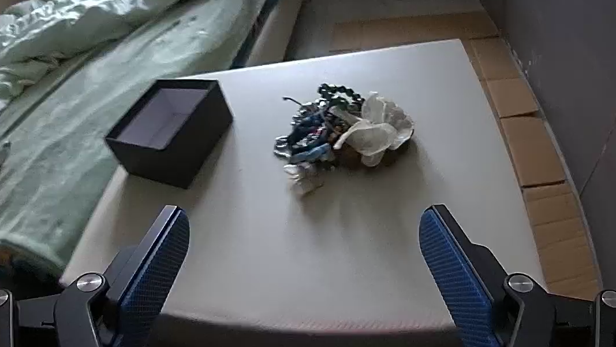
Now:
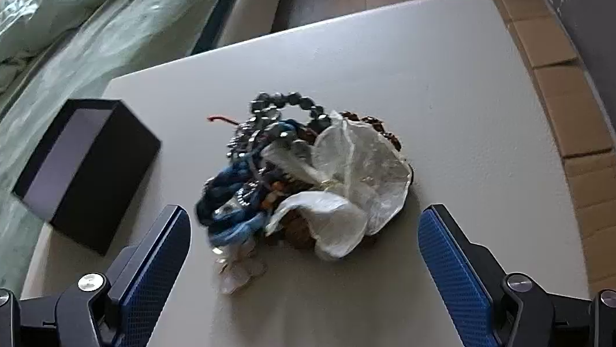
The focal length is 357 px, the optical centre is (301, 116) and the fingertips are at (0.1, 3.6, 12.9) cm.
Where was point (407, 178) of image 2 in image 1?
[411, 127]
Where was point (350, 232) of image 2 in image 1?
[382, 145]
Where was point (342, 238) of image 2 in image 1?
[378, 148]
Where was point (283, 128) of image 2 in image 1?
[342, 98]
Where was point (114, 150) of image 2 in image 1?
[207, 114]
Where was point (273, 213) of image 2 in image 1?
[335, 142]
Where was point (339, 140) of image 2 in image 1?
[376, 103]
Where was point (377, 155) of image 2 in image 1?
[395, 114]
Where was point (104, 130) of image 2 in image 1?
[205, 99]
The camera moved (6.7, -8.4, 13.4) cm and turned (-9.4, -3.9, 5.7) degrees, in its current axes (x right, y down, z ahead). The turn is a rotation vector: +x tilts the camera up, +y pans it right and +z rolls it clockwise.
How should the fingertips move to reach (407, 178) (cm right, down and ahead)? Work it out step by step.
Match in image 1: (411, 127)
Lens distortion: small
Corrected for the turn = (411, 127) rotated by (9.4, 3.9, -5.7) degrees = (437, 55)
Parallax in y = 55 - 178 = -123 px
Pixels from centre = 55 - 116 = -61 px
Depth = (focal length · move down - pixels from centre · move ahead) / parallax = (357 · (-8.4) - (-61) · 13.4) / (-123) = (-2998.8 - (-817.4)) / (-123) = -2181.4 / (-123) = 17.7 cm
Right of the camera ≈ 5.4 cm
Down from the camera ≈ 3.2 cm
Offset = (right, down, depth) - fingertips = (5.4, 3.2, 17.7) - (0.1, 3.6, 12.9) = (5.3, -0.4, 4.8) cm
Would closing now pinch that exact spot? no
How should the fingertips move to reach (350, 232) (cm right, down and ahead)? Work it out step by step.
Match in image 1: (382, 145)
Lens distortion: small
Corrected for the turn = (382, 145) rotated by (9.4, 3.9, -5.7) degrees = (408, 77)
Parallax in y = 77 - 232 = -155 px
Pixels from centre = 77 - 116 = -39 px
Depth = (focal length · move down - pixels from centre · move ahead) / parallax = (357 · (-8.4) - (-39) · 13.4) / (-155) = (-2998.8 - (-522.6)) / (-155) = -2476.2 / (-155) = 16.0 cm
Right of the camera ≈ 2.3 cm
Down from the camera ≈ 5.4 cm
Offset = (right, down, depth) - fingertips = (2.3, 5.4, 16.0) - (0.1, 3.6, 12.9) = (2.2, 1.8, 3.1) cm
Would closing now pinch that exact spot? no
